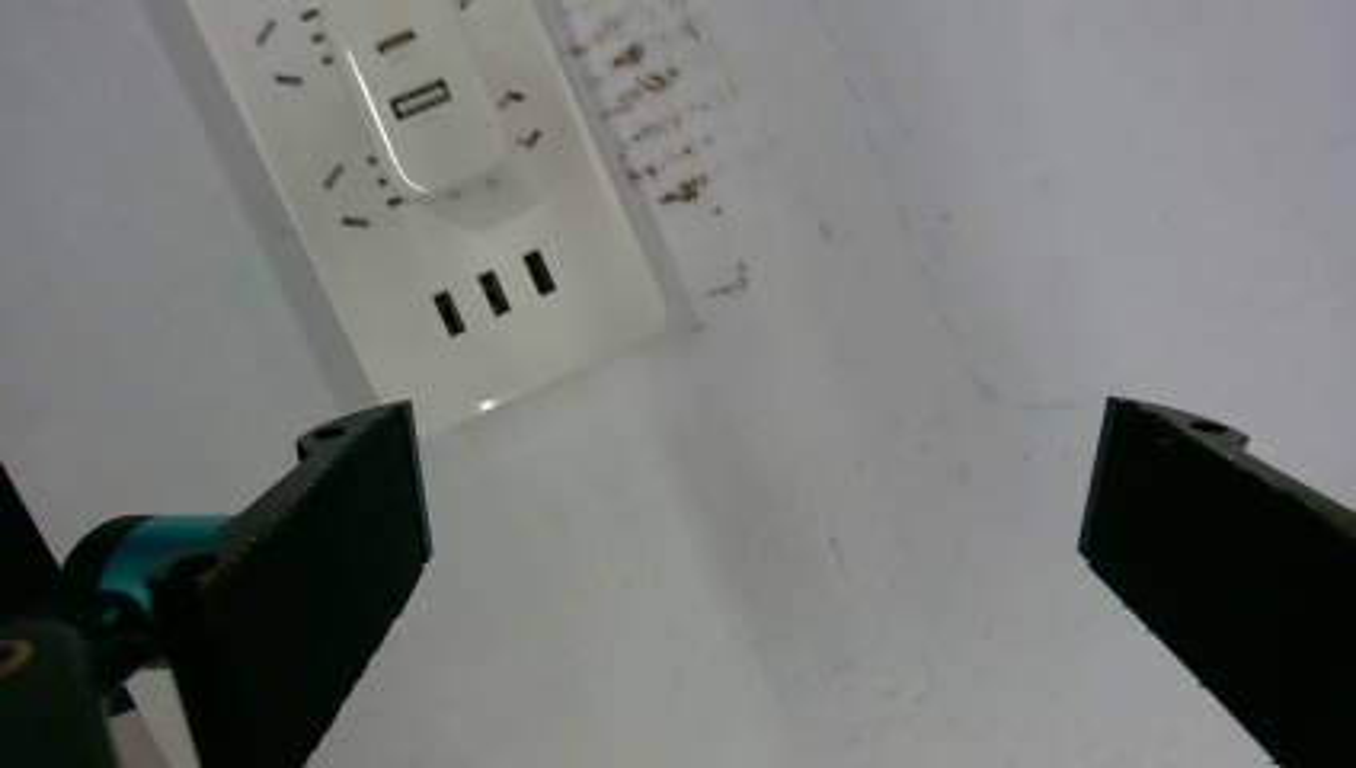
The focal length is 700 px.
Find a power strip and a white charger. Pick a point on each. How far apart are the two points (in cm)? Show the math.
Power strip: at (487, 280), depth ≈ 19.3 cm
White charger: at (398, 40), depth ≈ 18.8 cm
Difference in the image plane ≈ 6.9 cm
Depth difference = 19.3 − 18.8 = 0.5 cm
Straight-line distance = √(difference in the image plane² + depth difference²) = √(6.9² + 0.5²) = 6.9 cm
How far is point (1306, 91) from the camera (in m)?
0.223
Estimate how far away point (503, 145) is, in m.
0.190
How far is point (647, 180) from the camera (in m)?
0.220
